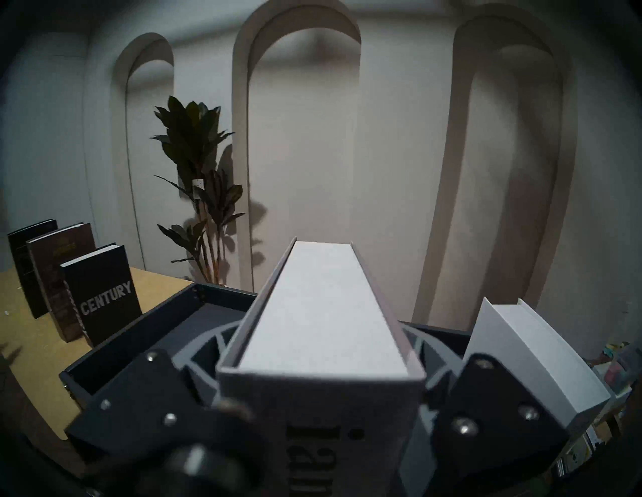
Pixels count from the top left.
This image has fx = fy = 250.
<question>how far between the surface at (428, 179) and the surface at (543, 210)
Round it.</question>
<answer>~0.8 metres</answer>
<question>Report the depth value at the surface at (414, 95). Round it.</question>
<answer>~1.2 metres</answer>
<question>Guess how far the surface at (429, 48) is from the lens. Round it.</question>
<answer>~1.1 metres</answer>
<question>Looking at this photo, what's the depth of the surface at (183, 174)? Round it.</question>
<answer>~1.4 metres</answer>
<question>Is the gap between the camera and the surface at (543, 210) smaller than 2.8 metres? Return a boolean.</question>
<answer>true</answer>
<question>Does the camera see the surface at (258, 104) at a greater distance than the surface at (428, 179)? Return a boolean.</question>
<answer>true</answer>
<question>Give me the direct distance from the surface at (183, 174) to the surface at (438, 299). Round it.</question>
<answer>~1.9 metres</answer>
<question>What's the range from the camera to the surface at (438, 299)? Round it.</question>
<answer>~1.7 metres</answer>
